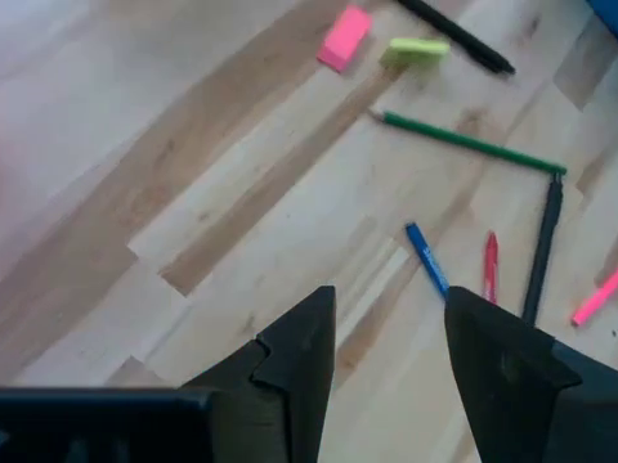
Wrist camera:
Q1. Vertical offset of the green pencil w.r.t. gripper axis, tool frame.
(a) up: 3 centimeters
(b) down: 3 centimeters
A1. (a) up: 3 centimeters

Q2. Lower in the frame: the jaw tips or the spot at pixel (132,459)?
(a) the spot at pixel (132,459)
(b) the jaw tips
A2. (a) the spot at pixel (132,459)

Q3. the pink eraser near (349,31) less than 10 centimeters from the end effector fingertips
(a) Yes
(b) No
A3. (b) No

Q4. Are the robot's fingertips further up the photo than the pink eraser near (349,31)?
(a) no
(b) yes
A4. (a) no

